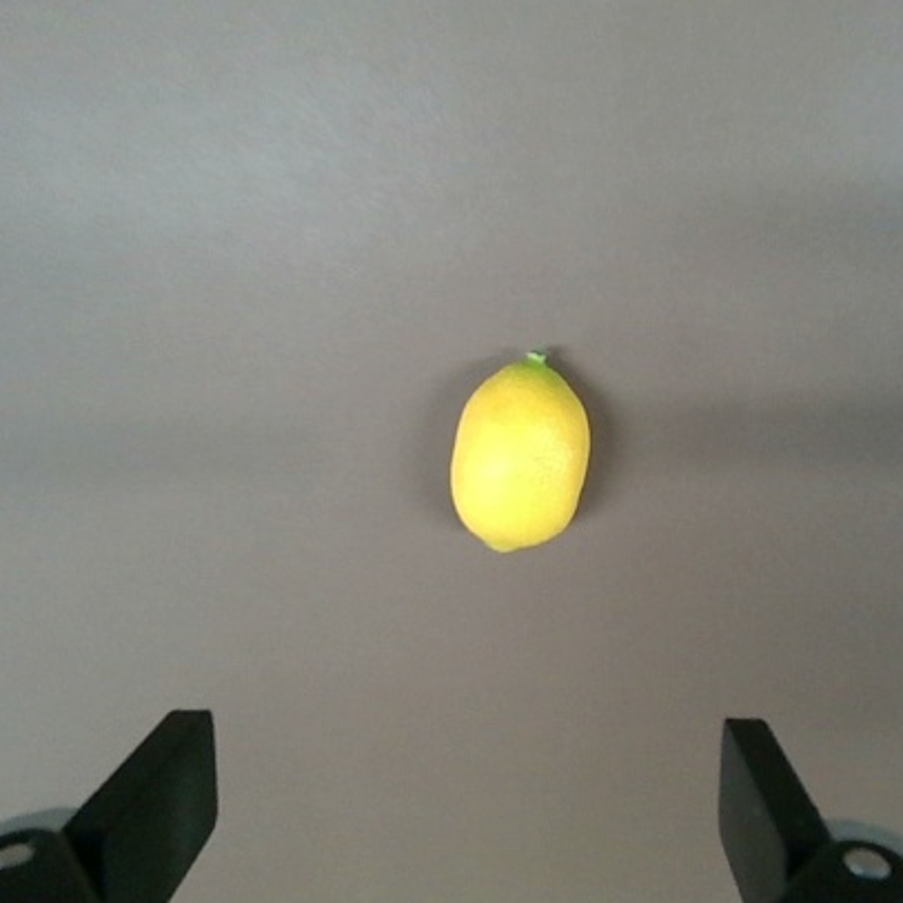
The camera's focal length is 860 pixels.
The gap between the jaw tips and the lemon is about 223 millimetres.
